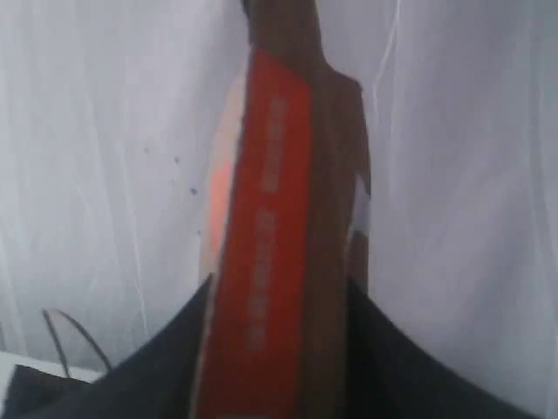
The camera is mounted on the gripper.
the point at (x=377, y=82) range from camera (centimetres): 55.8
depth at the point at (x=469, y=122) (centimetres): 54.4
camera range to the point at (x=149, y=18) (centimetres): 57.4
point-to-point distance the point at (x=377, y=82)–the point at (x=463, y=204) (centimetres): 20.1
